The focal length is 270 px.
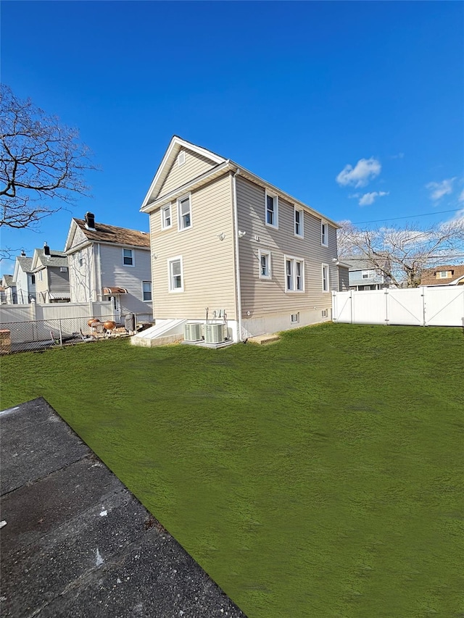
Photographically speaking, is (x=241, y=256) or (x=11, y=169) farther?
(x=11, y=169)

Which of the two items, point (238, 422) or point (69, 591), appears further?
point (238, 422)

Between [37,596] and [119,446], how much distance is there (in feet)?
8.10

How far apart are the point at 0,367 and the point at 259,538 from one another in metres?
9.39

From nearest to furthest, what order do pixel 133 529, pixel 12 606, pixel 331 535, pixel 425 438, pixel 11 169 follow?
pixel 12 606, pixel 133 529, pixel 331 535, pixel 425 438, pixel 11 169

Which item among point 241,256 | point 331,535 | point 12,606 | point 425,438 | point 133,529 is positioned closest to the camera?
point 12,606

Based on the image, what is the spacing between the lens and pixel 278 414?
14.8 feet

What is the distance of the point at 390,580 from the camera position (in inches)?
76.5

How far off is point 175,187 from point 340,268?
538 inches

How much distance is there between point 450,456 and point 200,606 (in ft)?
11.7

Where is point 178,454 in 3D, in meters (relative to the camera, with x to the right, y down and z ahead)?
(-0.67, 1.82, 3.38)

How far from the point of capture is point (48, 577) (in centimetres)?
130

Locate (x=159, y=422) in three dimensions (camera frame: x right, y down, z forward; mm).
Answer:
(-1137, 1783, 4273)

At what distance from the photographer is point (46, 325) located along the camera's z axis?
14141mm

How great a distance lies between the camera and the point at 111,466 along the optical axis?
314 cm

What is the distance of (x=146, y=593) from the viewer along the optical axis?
1.16 metres

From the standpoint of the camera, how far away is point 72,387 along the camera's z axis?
5.99 m

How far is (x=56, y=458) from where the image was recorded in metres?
2.28

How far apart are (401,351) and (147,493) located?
27.3 feet

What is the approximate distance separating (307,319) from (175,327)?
718 centimetres

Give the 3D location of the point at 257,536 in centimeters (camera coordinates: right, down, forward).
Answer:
(21, 189, 225)

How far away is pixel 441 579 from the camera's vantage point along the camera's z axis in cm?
195

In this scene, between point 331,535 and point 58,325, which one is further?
point 58,325
